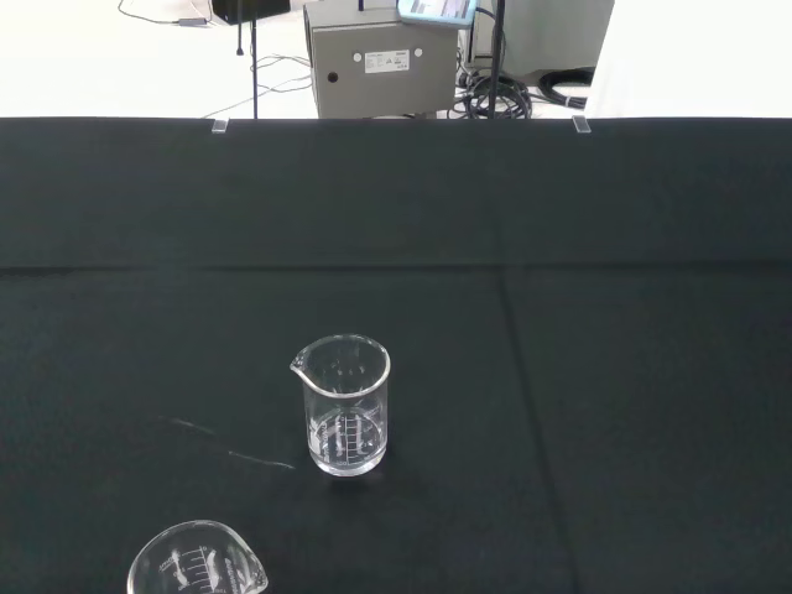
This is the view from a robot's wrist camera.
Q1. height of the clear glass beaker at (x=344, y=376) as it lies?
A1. 3.8 in

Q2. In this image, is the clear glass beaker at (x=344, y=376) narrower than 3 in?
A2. yes

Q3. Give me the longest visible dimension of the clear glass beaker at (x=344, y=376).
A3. 4.4 in

